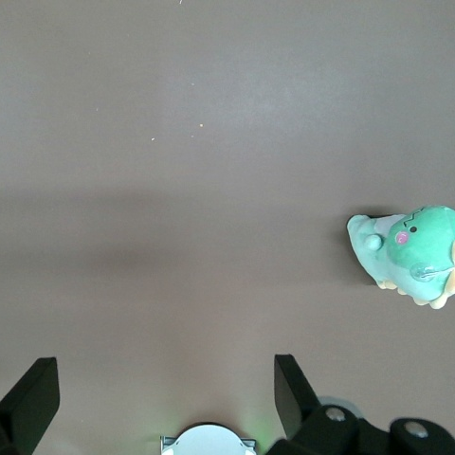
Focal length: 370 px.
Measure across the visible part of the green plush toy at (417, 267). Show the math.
Physical size ≈ 12.5 cm
Endpoints: (410, 214), (422, 304)
Size in the image = sqrt((422 - 410)^2 + (304 - 214)^2) = 91 px
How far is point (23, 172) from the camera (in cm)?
60.8
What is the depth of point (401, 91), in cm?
56.6
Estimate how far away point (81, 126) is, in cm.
58.9
